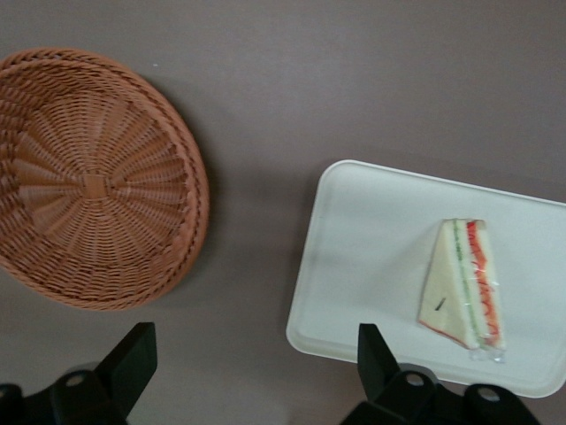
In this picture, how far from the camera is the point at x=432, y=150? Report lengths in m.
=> 0.394 m.
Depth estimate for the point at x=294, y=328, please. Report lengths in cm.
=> 46.6 cm.
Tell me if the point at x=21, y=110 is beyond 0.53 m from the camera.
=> No.
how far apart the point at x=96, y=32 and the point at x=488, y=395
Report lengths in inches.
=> 18.4 in.
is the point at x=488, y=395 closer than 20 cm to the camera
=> Yes.
